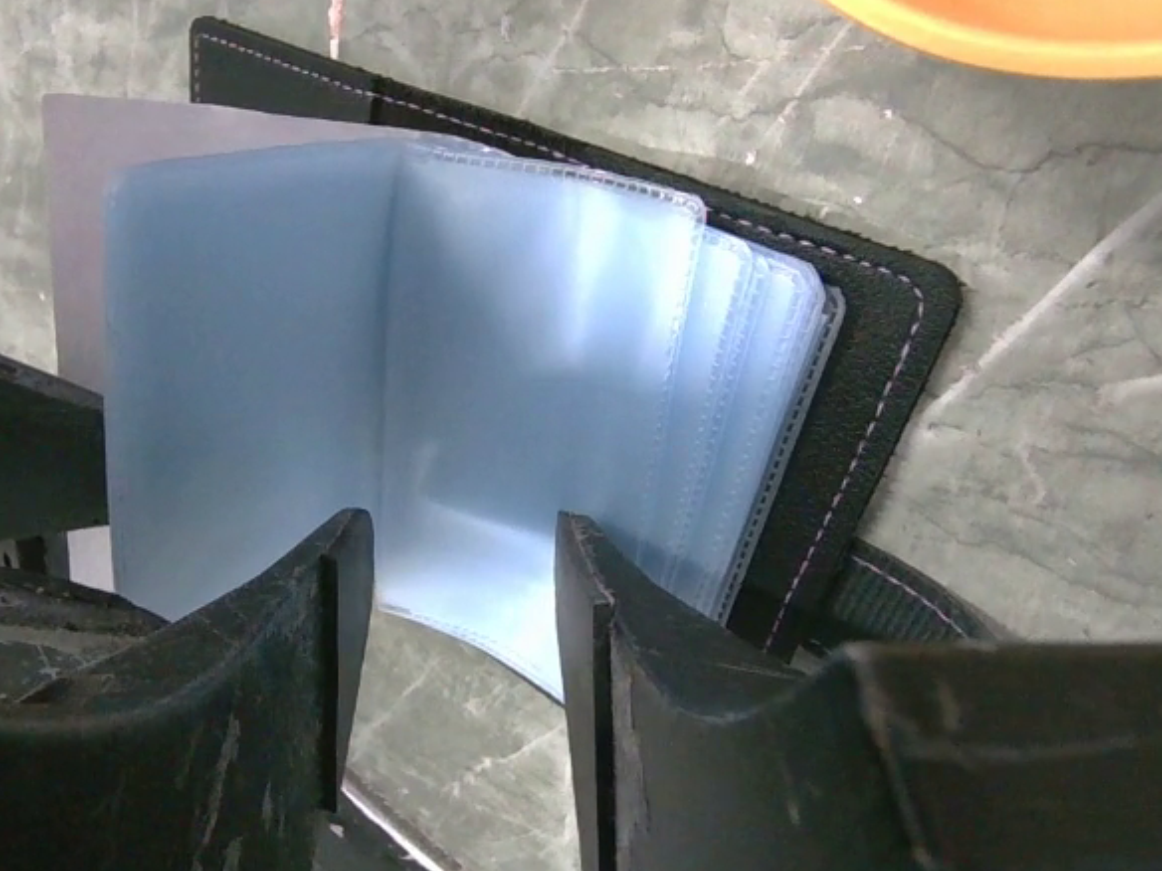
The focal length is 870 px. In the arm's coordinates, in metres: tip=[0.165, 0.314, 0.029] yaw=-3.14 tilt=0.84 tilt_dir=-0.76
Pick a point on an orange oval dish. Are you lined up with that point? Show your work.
Orange oval dish: at (1035, 12)
Spot straight below the gripper: (496, 516)
Offset right in the image ≈ 0.070 m
Offset up in the image ≈ 0.079 m
Image right, in the arm's axes = (cos(yaw), sin(yaw)) = (cos(-3.14), sin(-3.14)) = (-1.000, -0.002)
Image up, in the arm's axes = (-sin(yaw), cos(yaw)) = (0.002, -1.000)
Move = offset right × image right + offset up × image up = 0.070 × (-1.000, -0.002) + 0.079 × (0.002, -1.000) = (-0.070, -0.079) m
New position = tip + move = (0.165, 0.314) + (-0.070, -0.079) = (0.095, 0.235) m
Distance to move = √((-0.070)² + (-0.079)²) = 0.106 m
Lined up (within 0.02 m)? 0.106 ≥ 0.02, so no
